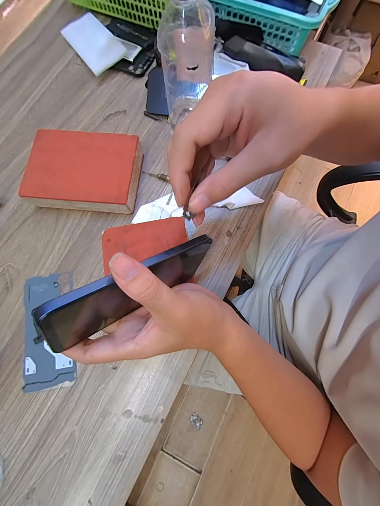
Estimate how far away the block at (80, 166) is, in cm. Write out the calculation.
Edges: (25, 166), (139, 176)
True span across the view ≈ 17.9 cm
Apparent span = √((139 − 25)² + (176 − 166)²) = 114 px
Focal length ≈ 210 px
Depth = focal length × true span / apparent span = 210 × 17.9 / 114 = 33.0 cm
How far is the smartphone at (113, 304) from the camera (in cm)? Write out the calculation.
Edges: (37, 330), (211, 243)
True span across the view ≈ 18.8 cm
Apparent span = √((211 − 37)² + (330 − 243)²) = 195 px
Depth = focal length × true span / apparent span = 210 × 18.8 / 195 = 20.2 cm
